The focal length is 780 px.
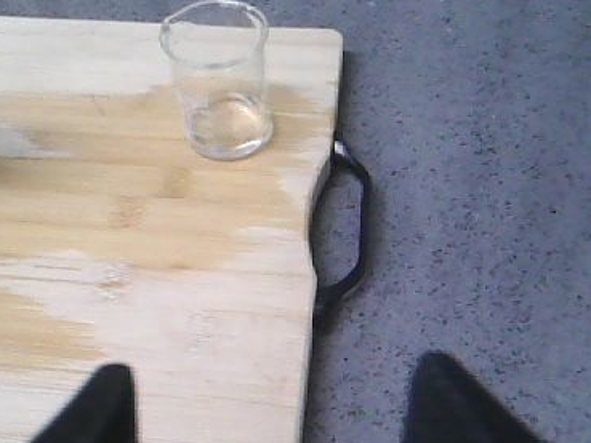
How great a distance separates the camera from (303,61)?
42.7 centimetres

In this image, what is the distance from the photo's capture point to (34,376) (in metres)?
0.302

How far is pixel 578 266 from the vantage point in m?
0.351

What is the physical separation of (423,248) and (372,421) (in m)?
0.090

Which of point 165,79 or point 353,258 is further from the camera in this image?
point 165,79

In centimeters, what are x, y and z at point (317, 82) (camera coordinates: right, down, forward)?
(1.2, -7.4, 41.4)

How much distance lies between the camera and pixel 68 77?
42.4 cm

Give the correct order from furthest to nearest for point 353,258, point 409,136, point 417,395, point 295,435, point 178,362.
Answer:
point 409,136 > point 353,258 > point 178,362 > point 295,435 > point 417,395

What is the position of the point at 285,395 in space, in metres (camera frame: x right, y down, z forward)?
(-0.004, 0.064, 0.291)

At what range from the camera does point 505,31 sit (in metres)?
0.469

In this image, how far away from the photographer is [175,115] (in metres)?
0.401

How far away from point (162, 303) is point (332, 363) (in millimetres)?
74

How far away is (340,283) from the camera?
0.334 metres

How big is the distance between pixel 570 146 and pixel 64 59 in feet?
0.903

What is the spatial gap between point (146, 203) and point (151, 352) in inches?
3.18

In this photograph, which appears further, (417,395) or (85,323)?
(85,323)

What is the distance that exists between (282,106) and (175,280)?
119 millimetres

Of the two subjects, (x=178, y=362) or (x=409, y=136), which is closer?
(x=178, y=362)

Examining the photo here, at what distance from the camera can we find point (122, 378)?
0.110 meters

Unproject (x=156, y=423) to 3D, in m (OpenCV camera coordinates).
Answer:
(-0.051, 0.073, 0.287)

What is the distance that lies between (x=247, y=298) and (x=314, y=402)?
0.050 meters

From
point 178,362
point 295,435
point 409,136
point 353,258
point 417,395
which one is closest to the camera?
point 417,395

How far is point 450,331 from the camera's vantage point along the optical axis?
32.9cm
